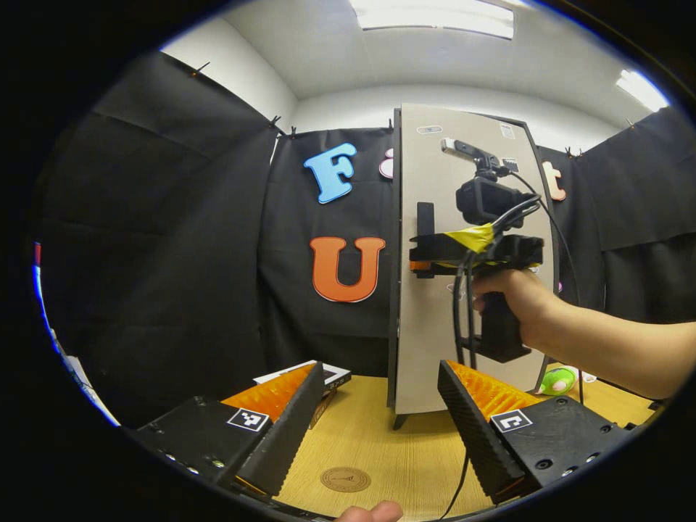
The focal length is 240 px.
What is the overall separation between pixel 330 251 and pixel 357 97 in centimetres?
142.8

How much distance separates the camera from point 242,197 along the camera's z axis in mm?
855

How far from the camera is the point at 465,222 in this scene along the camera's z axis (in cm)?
40.9

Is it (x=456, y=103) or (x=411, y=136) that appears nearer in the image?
(x=411, y=136)

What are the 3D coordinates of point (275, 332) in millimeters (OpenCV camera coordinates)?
(-313, 334, 905)

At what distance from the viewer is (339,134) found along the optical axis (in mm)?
1048

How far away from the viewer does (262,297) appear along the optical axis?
3.010 ft

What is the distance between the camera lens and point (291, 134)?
3.441 ft

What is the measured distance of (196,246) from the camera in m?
0.699

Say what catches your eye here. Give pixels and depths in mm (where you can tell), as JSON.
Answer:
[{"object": "table", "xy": [398, 449]}, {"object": "cable", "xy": [457, 319]}, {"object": "round brown coaster", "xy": [344, 479]}, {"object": "flat box", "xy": [329, 376], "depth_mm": 596}]

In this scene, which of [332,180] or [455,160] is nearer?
[455,160]

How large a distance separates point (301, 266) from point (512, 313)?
0.817 meters

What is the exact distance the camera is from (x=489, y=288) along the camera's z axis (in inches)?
8.44

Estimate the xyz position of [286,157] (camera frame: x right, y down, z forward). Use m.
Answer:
(-0.321, -0.568, 1.015)

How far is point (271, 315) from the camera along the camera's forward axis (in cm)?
91.4

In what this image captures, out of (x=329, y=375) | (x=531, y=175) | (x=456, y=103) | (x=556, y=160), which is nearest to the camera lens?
(x=531, y=175)

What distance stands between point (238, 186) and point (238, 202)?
0.251 ft

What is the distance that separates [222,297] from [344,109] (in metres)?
1.560
